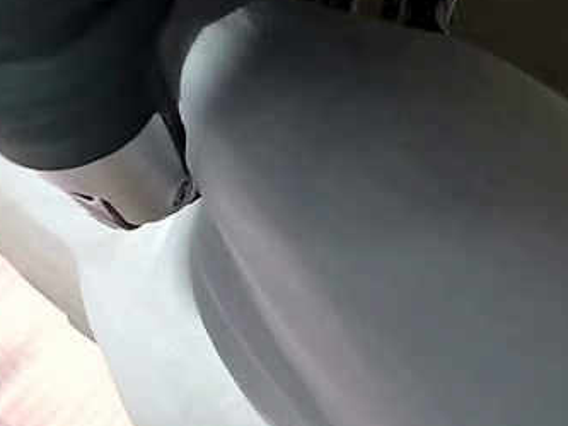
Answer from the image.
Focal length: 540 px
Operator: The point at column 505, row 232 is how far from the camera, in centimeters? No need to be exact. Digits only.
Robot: 7
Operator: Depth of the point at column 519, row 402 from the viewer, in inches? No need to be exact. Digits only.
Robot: 3
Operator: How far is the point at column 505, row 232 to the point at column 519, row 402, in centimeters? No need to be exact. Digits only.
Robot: 2
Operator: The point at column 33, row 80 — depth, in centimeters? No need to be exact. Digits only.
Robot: 6
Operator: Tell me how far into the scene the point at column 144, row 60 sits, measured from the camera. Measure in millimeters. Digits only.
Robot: 69
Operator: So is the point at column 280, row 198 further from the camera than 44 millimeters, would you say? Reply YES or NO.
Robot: YES.
